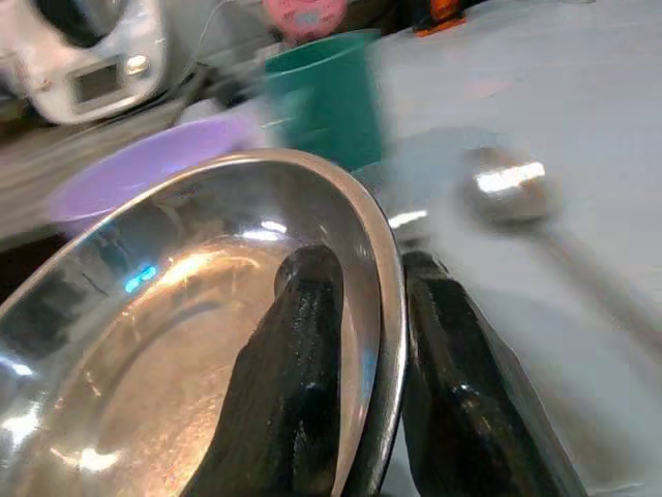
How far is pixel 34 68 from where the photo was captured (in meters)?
0.793

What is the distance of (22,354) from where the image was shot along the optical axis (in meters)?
0.156

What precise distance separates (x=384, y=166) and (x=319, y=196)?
199mm

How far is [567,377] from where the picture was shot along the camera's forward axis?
0.146 metres

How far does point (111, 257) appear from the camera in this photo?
0.171 meters

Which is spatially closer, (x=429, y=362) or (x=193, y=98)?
(x=429, y=362)

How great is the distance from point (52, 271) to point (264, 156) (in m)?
0.097

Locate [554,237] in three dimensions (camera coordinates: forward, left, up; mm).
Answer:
(202, -107, 1)

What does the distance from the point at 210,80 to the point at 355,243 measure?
85.6 centimetres

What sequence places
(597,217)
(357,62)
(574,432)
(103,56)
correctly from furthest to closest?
(103,56)
(357,62)
(597,217)
(574,432)

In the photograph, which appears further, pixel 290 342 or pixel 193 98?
pixel 193 98

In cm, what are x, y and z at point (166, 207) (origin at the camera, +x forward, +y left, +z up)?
(16.8, 6.6, 1.3)

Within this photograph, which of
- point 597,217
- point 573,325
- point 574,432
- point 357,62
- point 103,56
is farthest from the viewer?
point 103,56

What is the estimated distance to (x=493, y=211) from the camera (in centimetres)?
22.1

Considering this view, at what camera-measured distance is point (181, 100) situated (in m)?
0.761

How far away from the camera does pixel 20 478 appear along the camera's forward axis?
14.3 centimetres

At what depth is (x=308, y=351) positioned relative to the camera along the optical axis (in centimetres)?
6.5

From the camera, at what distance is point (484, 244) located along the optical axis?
0.688ft

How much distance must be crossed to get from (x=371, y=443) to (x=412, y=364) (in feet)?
0.046

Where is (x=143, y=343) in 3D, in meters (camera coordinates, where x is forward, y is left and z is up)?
(0.164, 0.074, -0.040)

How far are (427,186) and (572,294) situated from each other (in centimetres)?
11.9

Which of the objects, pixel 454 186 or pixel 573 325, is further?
pixel 454 186
